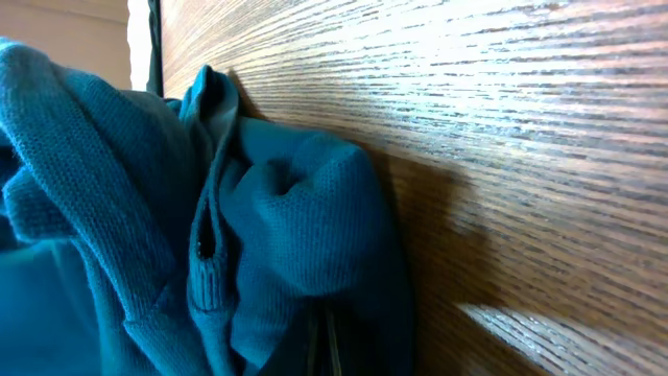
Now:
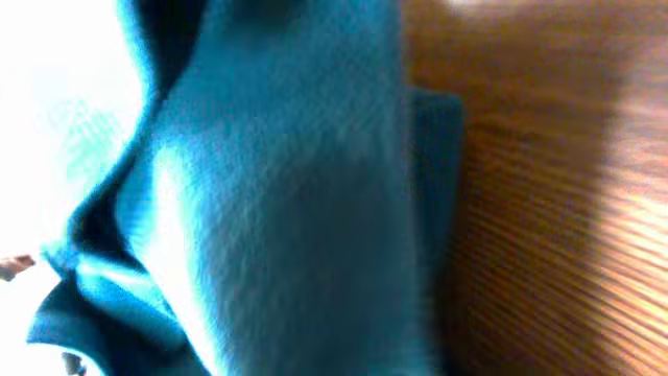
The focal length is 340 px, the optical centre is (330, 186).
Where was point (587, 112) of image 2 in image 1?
[348, 128]
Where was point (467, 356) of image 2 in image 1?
on the gripper
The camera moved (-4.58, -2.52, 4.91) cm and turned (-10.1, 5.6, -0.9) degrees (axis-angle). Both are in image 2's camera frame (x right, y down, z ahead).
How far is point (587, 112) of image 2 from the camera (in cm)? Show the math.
Match in image 1: (348, 128)
Lens distortion: small
Without the rotation = (348, 128) rotated by (10.1, -5.6, 0.9) degrees = (316, 64)
Shift in x = 316 − 587 = -271 px
Pixels from centre = 316 − 330 = -14 px
Depth = (focal length × move right − pixels from centre × move ahead) ÷ shift = (340 × (-4.58) − (-14) × 4.91) ÷ (-271) = (-1557.2 − (-68.74)) ÷ (-271) = -1488.46 ÷ (-271) = 5.5 cm
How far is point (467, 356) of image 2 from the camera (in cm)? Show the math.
Match in image 1: it moves with the camera, so can't triangulate
Depth ≈ 7.2 cm
